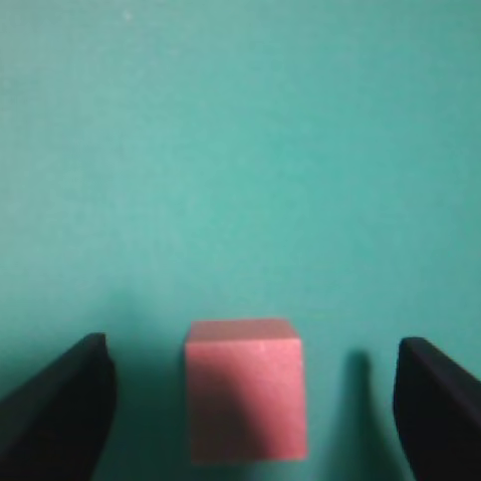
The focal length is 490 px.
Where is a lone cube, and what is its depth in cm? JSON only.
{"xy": [244, 402], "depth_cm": 12.5}
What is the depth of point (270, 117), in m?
0.154
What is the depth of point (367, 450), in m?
0.154
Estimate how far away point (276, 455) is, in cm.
12.5
